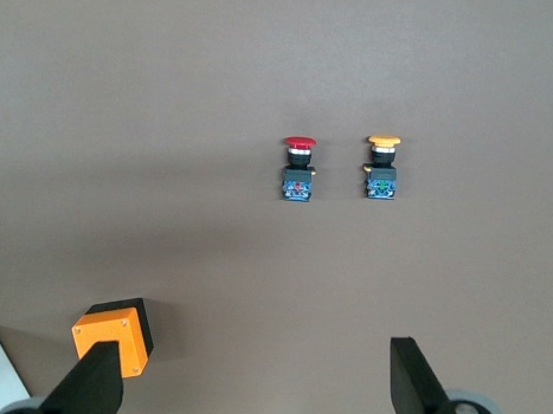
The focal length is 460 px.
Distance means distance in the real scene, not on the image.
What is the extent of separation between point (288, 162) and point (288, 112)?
6.3 centimetres

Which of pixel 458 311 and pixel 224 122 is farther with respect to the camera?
pixel 458 311

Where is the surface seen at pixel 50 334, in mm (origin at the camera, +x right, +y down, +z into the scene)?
(-309, 173, 639)

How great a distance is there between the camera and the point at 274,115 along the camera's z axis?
1.889 feet

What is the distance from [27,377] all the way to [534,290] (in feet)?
2.33

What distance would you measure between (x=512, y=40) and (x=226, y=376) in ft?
1.92

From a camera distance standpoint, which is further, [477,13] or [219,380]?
[219,380]

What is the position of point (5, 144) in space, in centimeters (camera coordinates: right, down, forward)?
(-34.6, -8.0, 58.3)

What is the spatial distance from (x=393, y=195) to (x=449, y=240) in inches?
3.89

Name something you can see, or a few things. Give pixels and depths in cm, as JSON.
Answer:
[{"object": "button", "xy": [298, 169], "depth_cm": 56.5}]

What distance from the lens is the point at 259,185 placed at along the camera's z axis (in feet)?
1.95

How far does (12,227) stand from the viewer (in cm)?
60.7

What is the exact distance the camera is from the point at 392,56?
22.00 inches

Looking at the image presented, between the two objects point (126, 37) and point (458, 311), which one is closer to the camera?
point (126, 37)

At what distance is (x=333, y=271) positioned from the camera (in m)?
0.62

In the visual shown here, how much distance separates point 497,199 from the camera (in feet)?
1.96

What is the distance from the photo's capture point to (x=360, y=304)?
2.069ft

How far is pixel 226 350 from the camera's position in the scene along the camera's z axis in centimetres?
64.5
